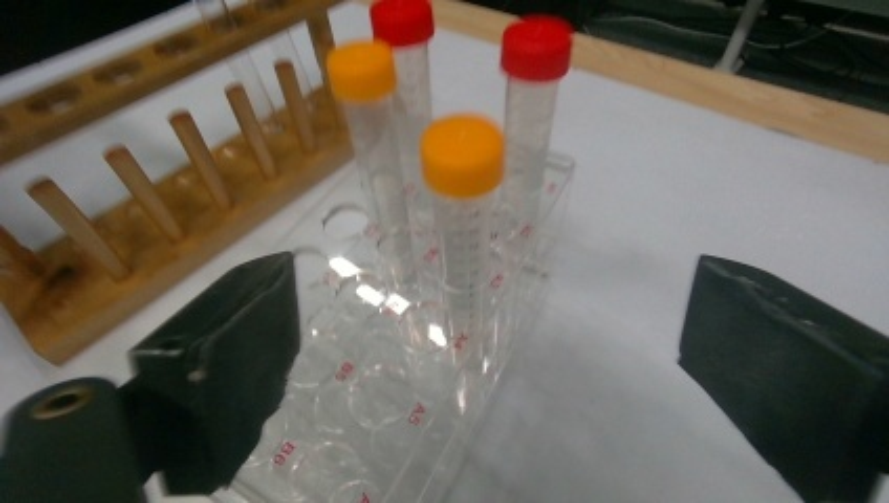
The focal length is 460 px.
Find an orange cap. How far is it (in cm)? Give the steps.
Position in the image: (462, 145)
Endpoints: (422, 155), (502, 155)
Apparent size = 502 - 422 = 80 px
Real size ≈ 1.9 cm
Depth = focal length × real size / apparent size = 460 × 1.9 / 80 = 10.9 cm
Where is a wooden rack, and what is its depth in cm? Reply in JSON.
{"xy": [76, 286], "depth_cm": 22.2}
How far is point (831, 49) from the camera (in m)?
1.529
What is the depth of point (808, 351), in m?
0.063
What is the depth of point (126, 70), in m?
0.224
